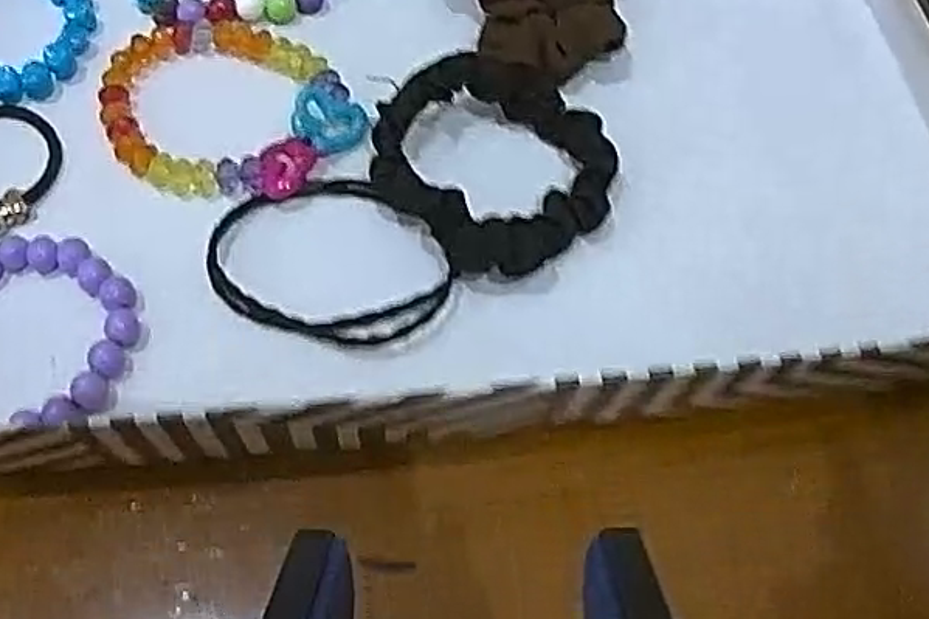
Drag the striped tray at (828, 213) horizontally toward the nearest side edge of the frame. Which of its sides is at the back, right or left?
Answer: Left.
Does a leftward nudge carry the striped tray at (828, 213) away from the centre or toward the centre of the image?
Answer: Toward the centre.
